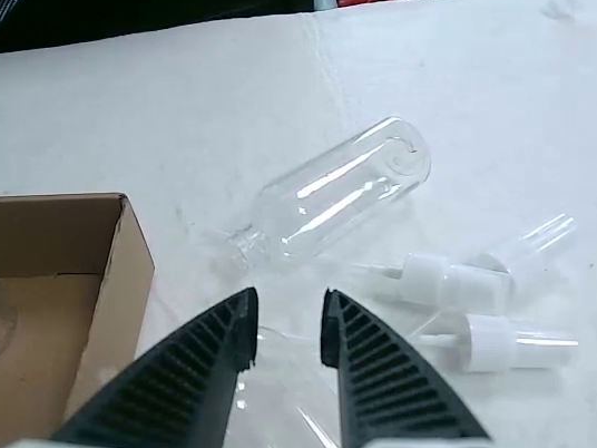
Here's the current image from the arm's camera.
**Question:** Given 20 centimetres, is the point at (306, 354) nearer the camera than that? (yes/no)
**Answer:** no

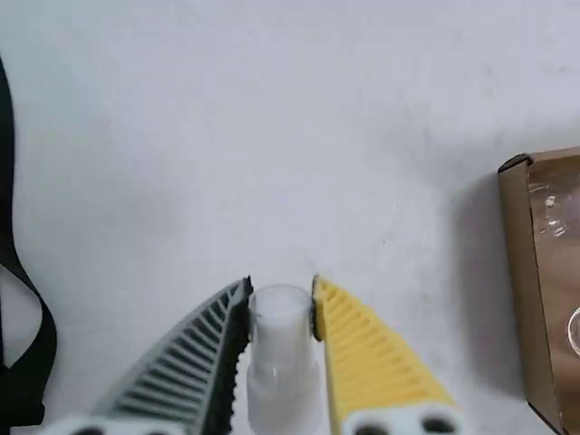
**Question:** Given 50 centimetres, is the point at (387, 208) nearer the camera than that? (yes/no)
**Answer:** yes

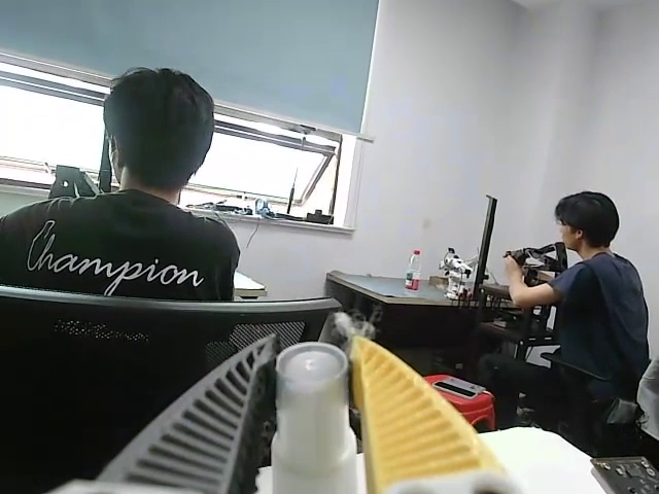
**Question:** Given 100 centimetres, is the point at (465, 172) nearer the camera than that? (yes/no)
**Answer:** no

